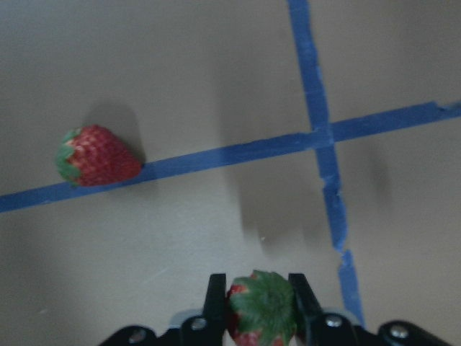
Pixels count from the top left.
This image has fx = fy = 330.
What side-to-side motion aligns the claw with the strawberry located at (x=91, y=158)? left: 76 mm
